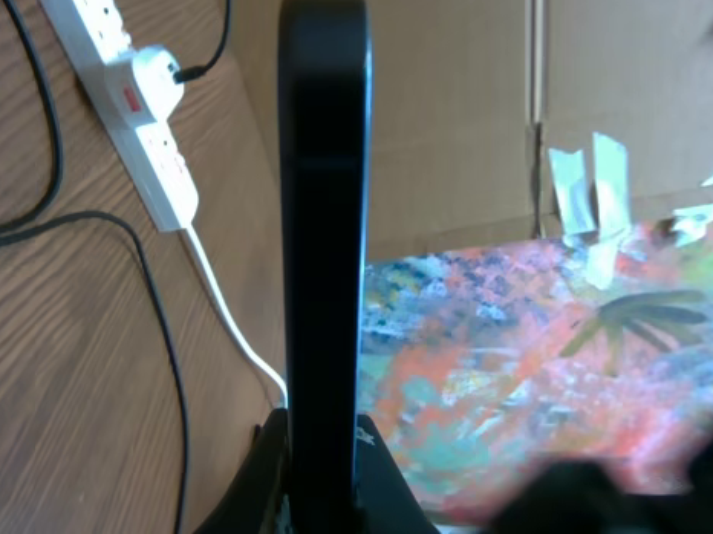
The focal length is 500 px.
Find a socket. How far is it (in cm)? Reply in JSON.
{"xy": [123, 74], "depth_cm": 34.5}
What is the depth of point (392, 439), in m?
1.308
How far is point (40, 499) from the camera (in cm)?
27.4
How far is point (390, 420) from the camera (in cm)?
126.0
